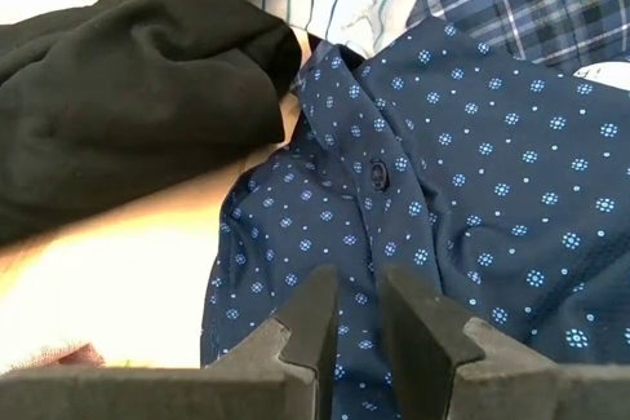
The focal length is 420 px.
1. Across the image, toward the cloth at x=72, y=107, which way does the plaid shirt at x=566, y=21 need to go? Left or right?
left
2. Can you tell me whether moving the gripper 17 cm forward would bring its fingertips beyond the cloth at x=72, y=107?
Yes.
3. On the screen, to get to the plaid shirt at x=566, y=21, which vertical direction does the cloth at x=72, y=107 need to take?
up
